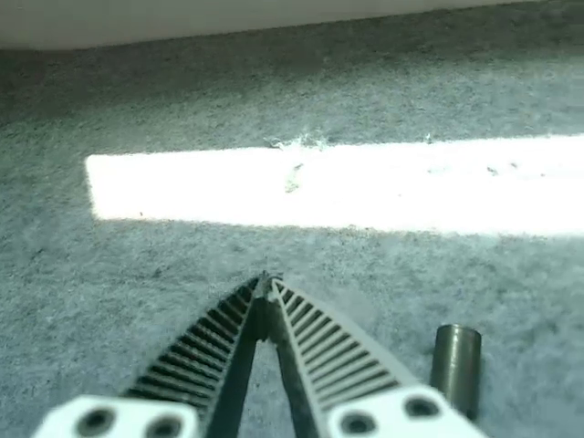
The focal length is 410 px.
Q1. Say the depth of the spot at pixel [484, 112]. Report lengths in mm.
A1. Approx. 275mm

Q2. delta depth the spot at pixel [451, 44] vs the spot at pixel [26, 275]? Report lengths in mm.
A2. Approx. 88mm

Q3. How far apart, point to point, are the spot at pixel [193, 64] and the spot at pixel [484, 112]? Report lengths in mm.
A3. Approx. 260mm

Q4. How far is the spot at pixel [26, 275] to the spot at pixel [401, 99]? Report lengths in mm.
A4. Approx. 273mm

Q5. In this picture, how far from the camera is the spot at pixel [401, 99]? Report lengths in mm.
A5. Approx. 300mm

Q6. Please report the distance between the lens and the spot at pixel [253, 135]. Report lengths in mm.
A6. Approx. 301mm

